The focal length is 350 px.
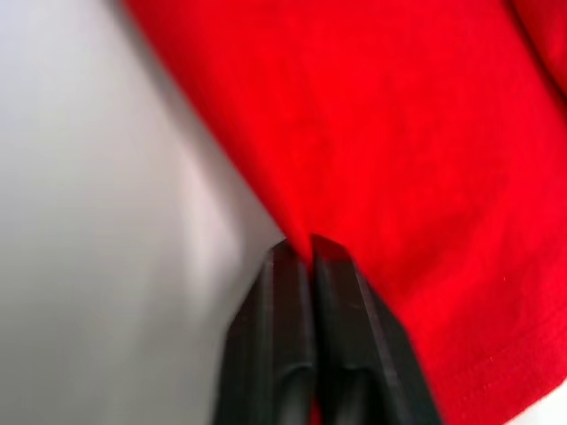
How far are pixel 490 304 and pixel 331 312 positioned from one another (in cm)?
7.6

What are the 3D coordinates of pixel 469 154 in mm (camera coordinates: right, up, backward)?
(67, 20, -125)

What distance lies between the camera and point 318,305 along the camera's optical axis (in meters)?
0.07

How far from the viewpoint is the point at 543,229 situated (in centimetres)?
12.6

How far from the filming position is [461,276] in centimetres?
11.1

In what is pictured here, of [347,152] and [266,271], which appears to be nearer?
[266,271]

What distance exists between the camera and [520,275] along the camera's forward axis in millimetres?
117

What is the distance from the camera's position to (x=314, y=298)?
0.07m

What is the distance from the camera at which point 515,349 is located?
0.360 feet

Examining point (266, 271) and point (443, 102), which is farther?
point (443, 102)

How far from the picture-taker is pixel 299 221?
0.09 meters

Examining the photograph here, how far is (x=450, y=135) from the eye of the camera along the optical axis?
0.406 feet

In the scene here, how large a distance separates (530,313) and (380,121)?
81 millimetres

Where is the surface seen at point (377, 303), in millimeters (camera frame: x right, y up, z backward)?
(19, -19, -69)

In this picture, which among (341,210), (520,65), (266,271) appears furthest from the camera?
(520,65)

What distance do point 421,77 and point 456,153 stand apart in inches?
1.22

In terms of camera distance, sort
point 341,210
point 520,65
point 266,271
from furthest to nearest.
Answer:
point 520,65, point 341,210, point 266,271

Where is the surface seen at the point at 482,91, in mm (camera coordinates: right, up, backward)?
(79, 47, -136)

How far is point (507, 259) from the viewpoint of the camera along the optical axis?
0.12 m

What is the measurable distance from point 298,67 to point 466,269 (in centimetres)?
8.4

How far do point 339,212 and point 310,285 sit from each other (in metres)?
0.04

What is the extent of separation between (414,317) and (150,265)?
7.7 cm

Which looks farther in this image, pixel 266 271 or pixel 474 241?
pixel 474 241
